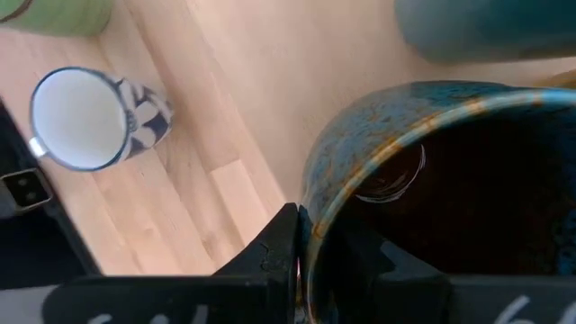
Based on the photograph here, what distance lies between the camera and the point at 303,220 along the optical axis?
0.09 metres

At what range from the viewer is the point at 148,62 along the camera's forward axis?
1.097 feet

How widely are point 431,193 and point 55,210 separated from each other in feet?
1.44

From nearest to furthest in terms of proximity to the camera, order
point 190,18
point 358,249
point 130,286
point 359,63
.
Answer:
1. point 130,286
2. point 358,249
3. point 359,63
4. point 190,18

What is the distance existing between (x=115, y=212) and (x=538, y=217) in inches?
16.31

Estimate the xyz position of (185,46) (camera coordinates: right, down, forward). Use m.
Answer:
(-0.113, -0.133, 0.327)

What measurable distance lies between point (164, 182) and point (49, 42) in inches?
8.26

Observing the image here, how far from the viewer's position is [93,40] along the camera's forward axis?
0.33 m

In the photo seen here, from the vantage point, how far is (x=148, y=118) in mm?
269

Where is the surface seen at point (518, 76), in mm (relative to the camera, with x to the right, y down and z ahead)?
(143, -53, 177)

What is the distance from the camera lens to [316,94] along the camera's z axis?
18.3cm

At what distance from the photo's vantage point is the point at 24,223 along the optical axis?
38.0cm

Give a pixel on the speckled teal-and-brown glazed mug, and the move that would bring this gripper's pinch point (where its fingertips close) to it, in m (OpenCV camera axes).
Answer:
(432,188), offset (0.075, -0.004, 0.059)

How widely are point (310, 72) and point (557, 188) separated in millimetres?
131

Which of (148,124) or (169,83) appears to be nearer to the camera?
(148,124)

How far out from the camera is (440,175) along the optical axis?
16.5 centimetres

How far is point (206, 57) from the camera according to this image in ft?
1.08

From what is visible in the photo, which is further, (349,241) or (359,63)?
(359,63)
